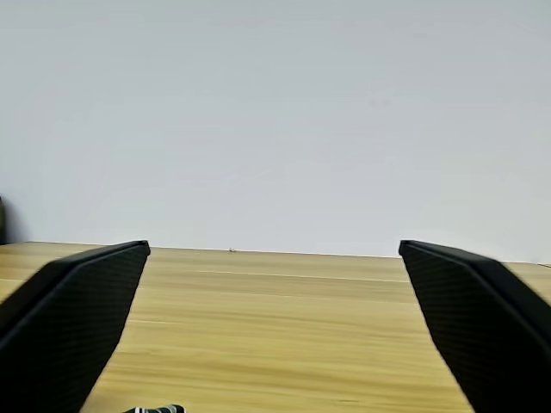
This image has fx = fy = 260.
the spot at (265, 69) camera distance ... 676 mm
range to the spot at (427, 118) ... 655 mm
the spot at (143, 132) depth ... 732 mm
d(the spot at (143, 132), the spot at (301, 160)) ... 449 mm
farther object (the spot at (46, 47) | the spot at (249, 371)) ... the spot at (46, 47)
depth reading for the spot at (301, 160) ... 704 mm
distance camera to the spot at (272, 219) ... 737 mm
